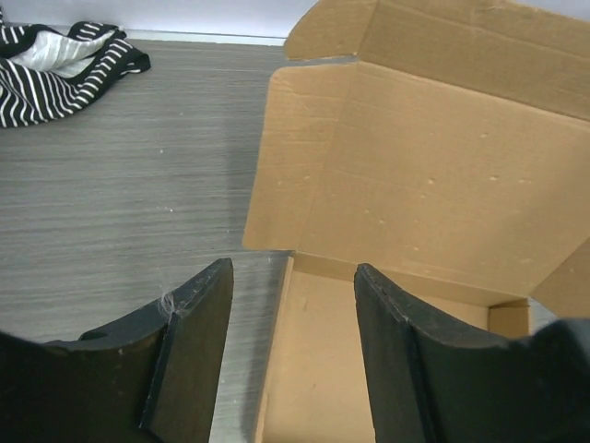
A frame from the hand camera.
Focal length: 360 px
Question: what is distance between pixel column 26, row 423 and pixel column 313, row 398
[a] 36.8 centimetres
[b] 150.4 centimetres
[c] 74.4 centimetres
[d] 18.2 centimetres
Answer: a

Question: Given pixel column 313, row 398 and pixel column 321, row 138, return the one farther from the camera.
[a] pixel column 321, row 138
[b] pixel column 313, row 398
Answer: b

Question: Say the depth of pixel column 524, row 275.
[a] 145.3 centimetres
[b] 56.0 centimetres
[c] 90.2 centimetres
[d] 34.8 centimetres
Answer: d

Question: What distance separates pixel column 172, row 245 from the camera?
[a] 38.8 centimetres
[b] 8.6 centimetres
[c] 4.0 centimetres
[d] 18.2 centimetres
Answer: a

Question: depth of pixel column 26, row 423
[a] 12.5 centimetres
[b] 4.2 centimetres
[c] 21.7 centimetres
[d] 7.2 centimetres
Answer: b

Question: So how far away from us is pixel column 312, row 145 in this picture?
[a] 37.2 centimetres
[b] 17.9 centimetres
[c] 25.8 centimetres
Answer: c

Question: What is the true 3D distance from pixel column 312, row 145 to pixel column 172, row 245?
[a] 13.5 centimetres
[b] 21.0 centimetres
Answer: b

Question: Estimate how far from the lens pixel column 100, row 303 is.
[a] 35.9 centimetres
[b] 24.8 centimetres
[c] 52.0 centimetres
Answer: a

